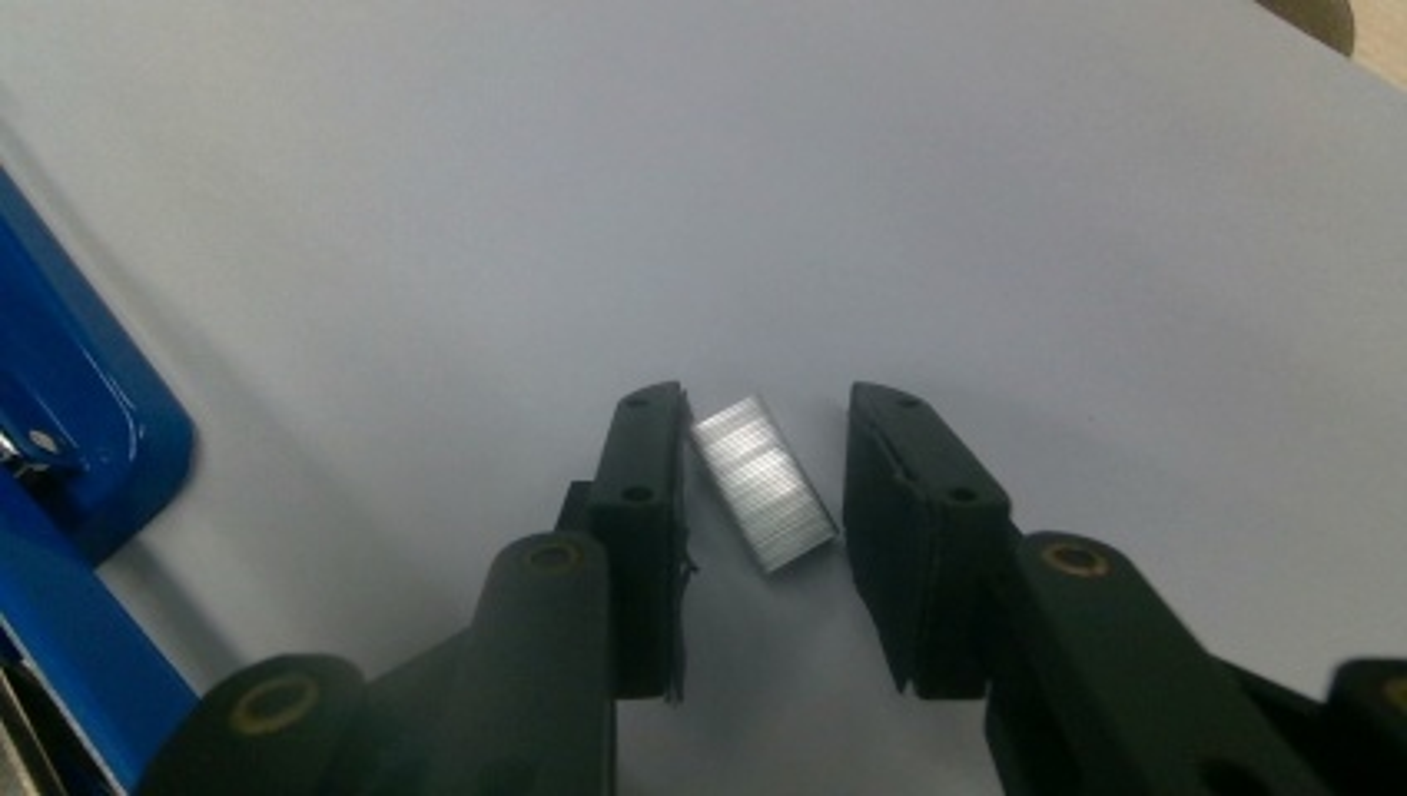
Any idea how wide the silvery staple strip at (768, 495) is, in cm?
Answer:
1.1 cm
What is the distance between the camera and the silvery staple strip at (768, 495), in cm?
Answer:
10.5 cm
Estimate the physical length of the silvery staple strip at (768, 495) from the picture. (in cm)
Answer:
2.4 cm
